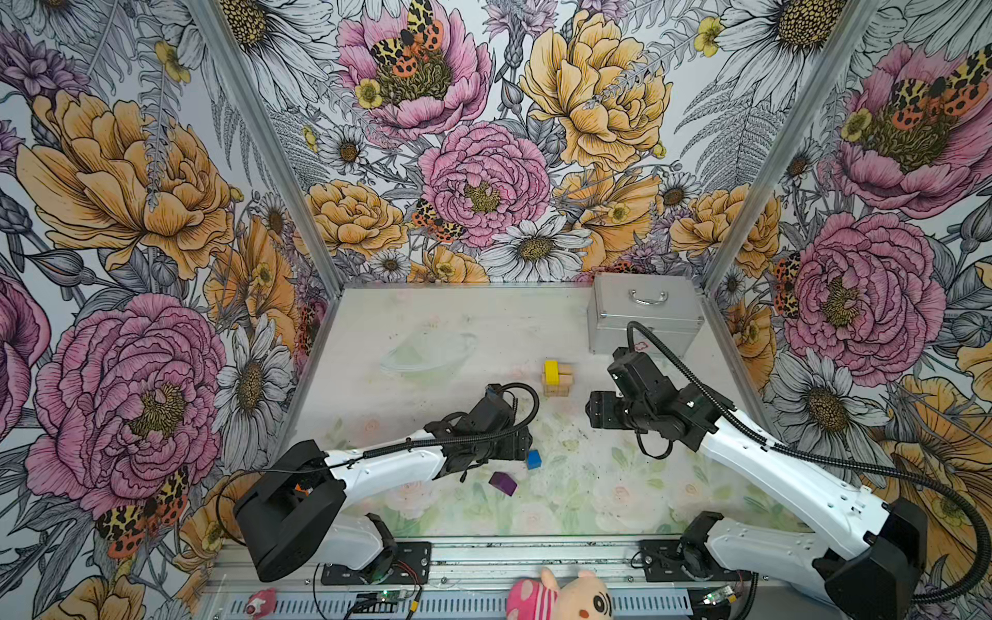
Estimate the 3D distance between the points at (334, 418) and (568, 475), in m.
0.56
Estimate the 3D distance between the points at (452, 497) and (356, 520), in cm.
25.3
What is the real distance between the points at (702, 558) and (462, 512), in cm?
45.3
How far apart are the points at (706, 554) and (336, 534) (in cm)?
57.7
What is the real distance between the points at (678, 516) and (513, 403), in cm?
43.6
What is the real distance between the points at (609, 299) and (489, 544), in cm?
61.5
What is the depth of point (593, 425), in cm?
70.8
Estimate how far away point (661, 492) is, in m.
0.84
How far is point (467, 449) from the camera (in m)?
0.63
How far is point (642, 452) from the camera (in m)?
0.65
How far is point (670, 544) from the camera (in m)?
0.77
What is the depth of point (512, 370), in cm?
104.2
